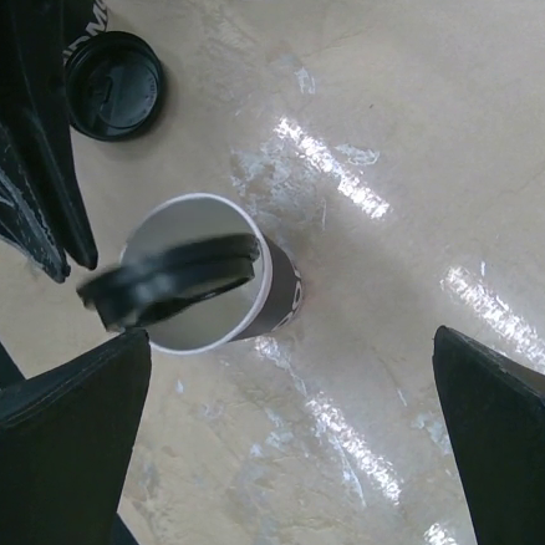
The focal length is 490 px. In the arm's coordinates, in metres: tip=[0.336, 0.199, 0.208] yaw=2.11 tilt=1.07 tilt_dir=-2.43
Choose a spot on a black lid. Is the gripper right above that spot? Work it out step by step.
Black lid: at (115, 72)
Going straight down, the gripper lands at: (380, 352)
Offset right in the image ≈ -0.213 m
Offset up in the image ≈ 0.236 m
Image right, in the arm's axes = (cos(yaw), sin(yaw)) = (cos(2.11), sin(2.11)) = (-0.513, 0.858)
Image up, in the arm's axes = (-sin(yaw), cos(yaw)) = (-0.858, -0.513)
Move = offset right × image right + offset up × image up = -0.213 × (-0.513, 0.858) + 0.236 × (-0.858, -0.513) = (-0.093, -0.304) m
Goal = tip + move = (0.336, 0.199) + (-0.093, -0.304) = (0.243, -0.105) m
Distance to move = √((-0.093)² + (-0.304)²) = 0.318 m
Lined up (within 0.02 m)? 0.318 ≥ 0.02, so no
